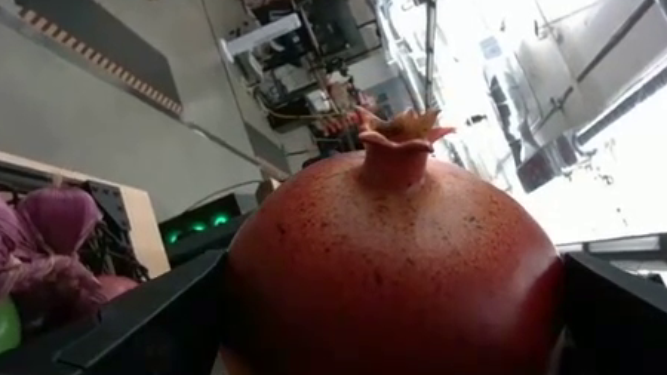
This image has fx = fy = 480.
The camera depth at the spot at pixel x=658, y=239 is two hundred twenty-five centimetres.
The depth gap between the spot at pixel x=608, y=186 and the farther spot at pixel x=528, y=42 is ninety-two centimetres.
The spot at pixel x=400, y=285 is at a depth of eight centimetres.
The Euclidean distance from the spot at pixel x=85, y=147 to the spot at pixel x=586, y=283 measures two hundred forty-one centimetres.
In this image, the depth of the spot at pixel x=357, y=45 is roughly five hundred seventy-five centimetres.
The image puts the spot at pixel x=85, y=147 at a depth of two hundred twenty centimetres.
